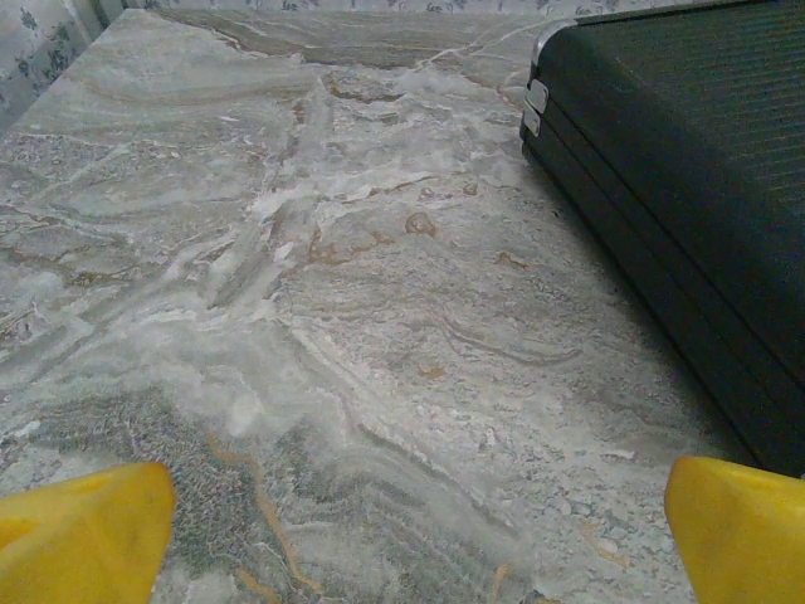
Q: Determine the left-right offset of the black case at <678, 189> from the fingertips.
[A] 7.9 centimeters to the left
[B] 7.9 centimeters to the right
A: [B] 7.9 centimeters to the right
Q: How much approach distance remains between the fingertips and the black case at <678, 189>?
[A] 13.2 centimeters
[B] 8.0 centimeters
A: [B] 8.0 centimeters
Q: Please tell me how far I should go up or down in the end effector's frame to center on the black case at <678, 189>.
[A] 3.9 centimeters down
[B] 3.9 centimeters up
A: [B] 3.9 centimeters up
